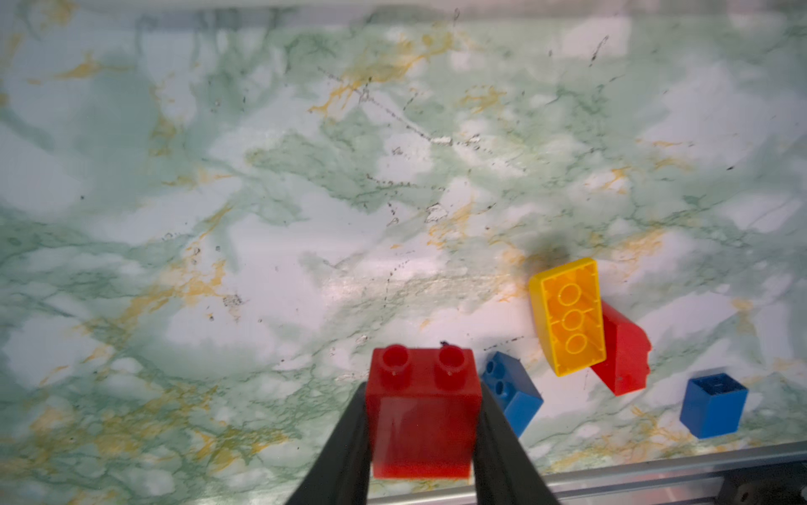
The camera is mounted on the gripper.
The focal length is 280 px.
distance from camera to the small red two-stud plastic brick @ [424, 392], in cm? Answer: 7.6
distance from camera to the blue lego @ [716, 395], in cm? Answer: 20.1
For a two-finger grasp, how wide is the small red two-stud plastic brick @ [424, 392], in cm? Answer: 3.1
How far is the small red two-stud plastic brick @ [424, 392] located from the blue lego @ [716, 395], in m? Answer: 0.252
